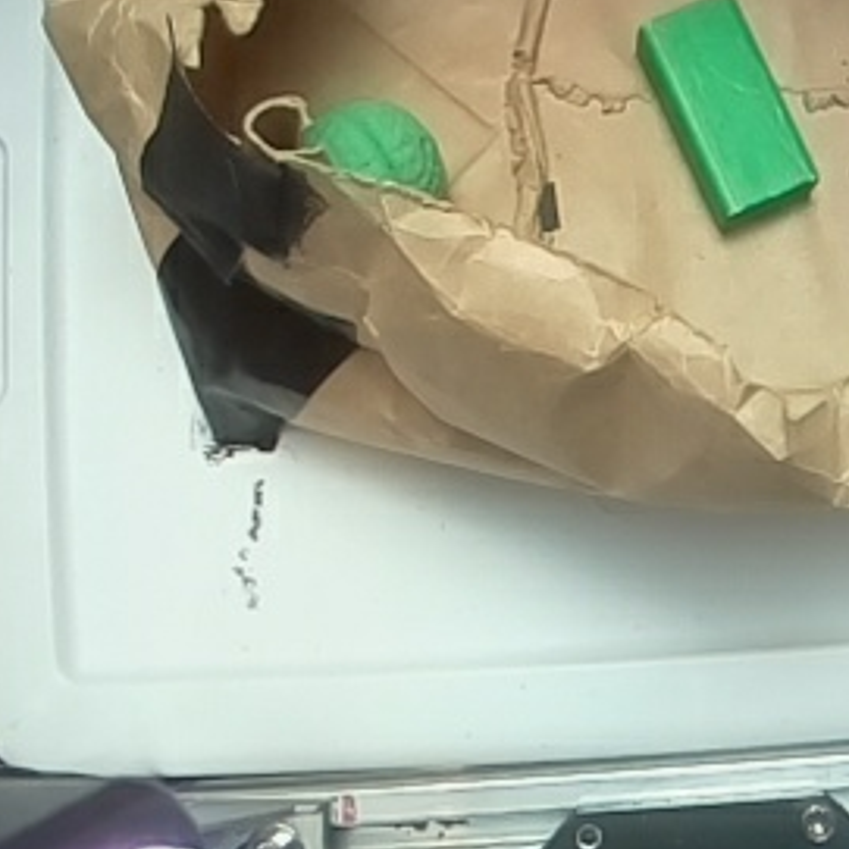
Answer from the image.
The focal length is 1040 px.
After a vertical flip of this frame, where would the white lid appear: right or left?
Right
Measured horizontally, which side edge of the photo is a shorter distance from the white lid: right or left?
Right
